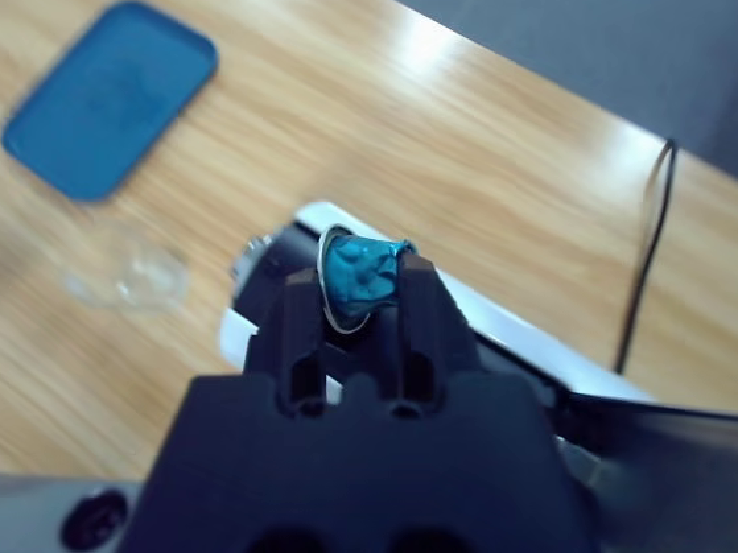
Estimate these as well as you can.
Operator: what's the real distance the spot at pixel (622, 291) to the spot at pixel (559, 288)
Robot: 62 millimetres
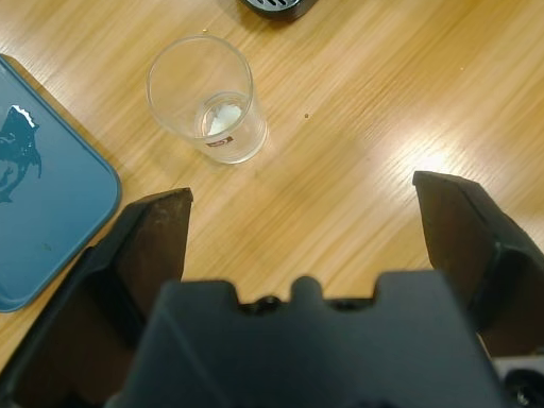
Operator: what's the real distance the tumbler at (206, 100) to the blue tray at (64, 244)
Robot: 184 millimetres
